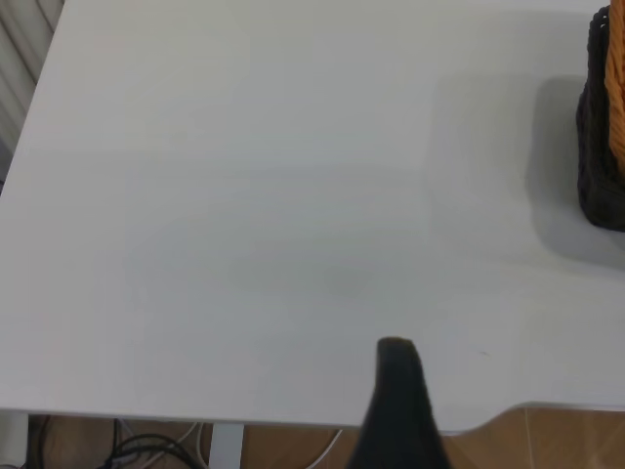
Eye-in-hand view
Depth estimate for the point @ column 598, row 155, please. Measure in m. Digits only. 0.458
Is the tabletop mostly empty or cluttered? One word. Empty
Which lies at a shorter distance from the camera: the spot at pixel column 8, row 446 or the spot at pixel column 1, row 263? spot at pixel column 1, row 263
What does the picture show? A mostly bare white tabletop seen from above, with a black and orange object at the right edge, a blurry dark shape at the bottom, and cables below the table.
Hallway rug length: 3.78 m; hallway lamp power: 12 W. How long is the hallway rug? The hallway rug is 3.78 m long.
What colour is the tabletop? The tabletop is white.
